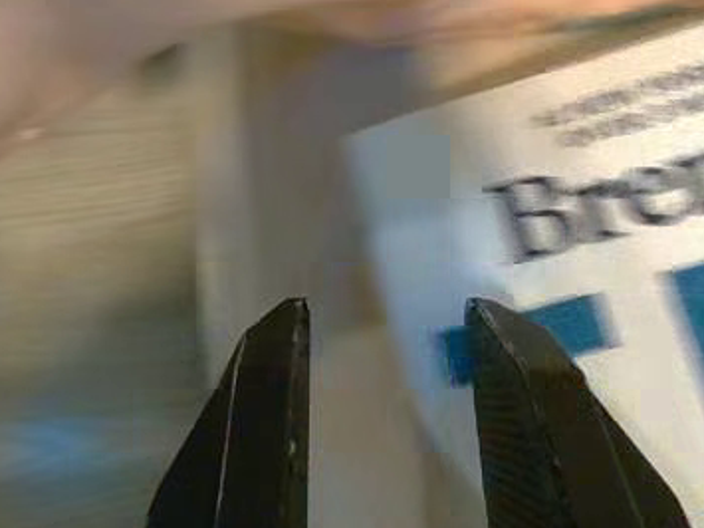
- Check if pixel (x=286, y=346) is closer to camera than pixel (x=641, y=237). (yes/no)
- yes
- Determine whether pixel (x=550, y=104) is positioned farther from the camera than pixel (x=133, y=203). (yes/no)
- no
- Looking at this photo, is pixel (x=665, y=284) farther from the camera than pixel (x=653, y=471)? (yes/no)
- yes
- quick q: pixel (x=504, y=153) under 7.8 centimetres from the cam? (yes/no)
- no
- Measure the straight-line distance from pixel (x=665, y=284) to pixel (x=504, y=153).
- about 3.4 centimetres
